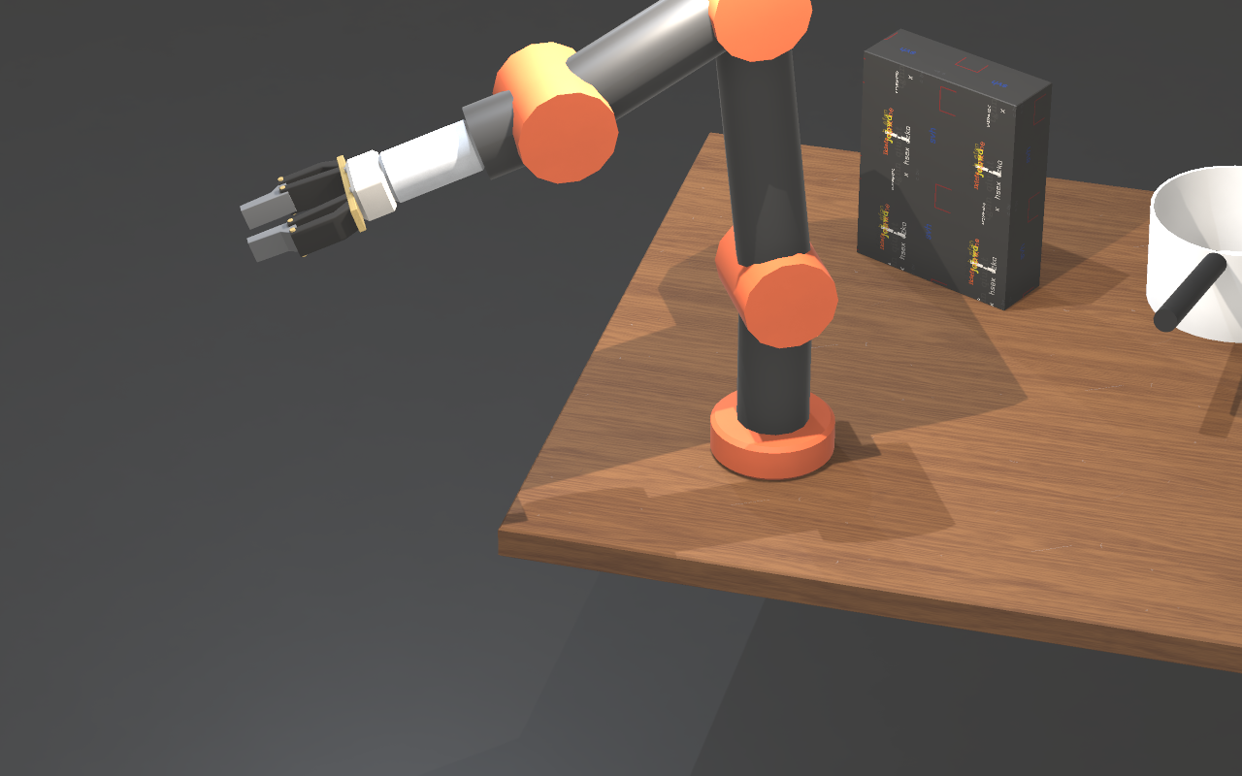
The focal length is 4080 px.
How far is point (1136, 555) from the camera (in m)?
3.506
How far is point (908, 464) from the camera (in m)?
3.625
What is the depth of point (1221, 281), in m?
3.764
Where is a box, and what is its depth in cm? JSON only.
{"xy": [953, 168], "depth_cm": 380.8}
